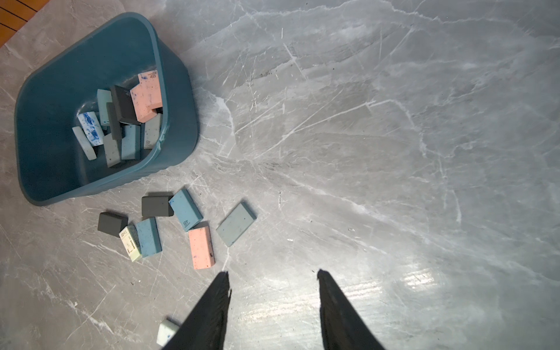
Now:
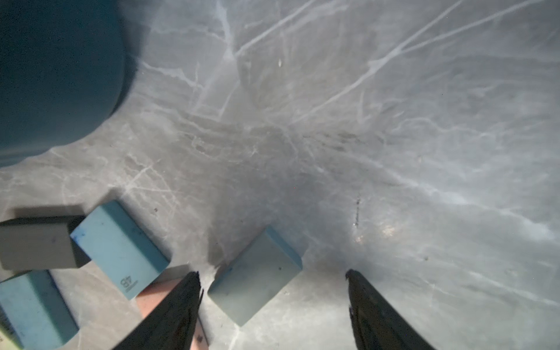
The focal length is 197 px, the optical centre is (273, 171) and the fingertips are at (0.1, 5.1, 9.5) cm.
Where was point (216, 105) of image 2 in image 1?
[226, 152]
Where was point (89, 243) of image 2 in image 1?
[174, 205]
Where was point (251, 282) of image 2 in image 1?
[233, 224]
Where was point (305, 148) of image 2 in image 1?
[259, 169]
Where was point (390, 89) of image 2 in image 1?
[291, 145]
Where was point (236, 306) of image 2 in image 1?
[226, 236]
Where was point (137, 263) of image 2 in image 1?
[191, 214]
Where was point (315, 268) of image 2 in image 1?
[263, 223]
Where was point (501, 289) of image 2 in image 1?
[348, 239]
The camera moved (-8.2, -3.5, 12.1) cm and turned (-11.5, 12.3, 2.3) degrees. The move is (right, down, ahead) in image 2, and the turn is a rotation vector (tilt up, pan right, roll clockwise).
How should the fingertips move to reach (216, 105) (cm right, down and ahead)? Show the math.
Same point in image 1: (226, 152)
Lens distortion: small
With the camera's turn undone = (226, 152) rotated by (11.5, -12.3, -2.3) degrees = (173, 110)
Shift in x = 173 − 216 = -43 px
Pixels from centre = 173 − 273 = -100 px
Depth = (focal length × move right − pixels from centre × move ahead) ÷ shift = (197 × (-8.2) − (-100) × 12.1) ÷ (-43) = (-1615.4 − (-1210)) ÷ (-43) = -405.4 ÷ (-43) = 9.4 cm
Right of the camera ≈ -2.8 cm
Down from the camera ≈ -2.9 cm
From the fingertips = (right, down, depth) − fingertips = (-2.8, -2.9, 9.4) − (0.1, 5.1, 9.5) = (-2.9, -8.0, -0.1) cm
Is that point where the fingertips would close? no
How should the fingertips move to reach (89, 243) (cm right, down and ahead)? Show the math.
Same point in image 1: (174, 205)
Lens distortion: small
With the camera's turn undone = (174, 205) rotated by (11.5, -12.3, -2.3) degrees = (117, 172)
Shift in y = 172 − 243 = -71 px
Pixels from centre = 172 − 171 = 1 px
Depth = (focal length × move down − pixels from centre × move ahead) ÷ shift = (197 × (-3.5) − 1 × 12.1) ÷ (-71) = (-689.5 − 12.1) ÷ (-71) = -701.6 ÷ (-71) = 9.9 cm
Right of the camera ≈ -9.3 cm
Down from the camera ≈ 3.4 cm
From the fingertips = (right, down, depth) − fingertips = (-9.3, 3.4, 9.9) − (0.1, 5.1, 9.5) = (-9.4, -1.7, 0.4) cm
Is that point where the fingertips would close? no
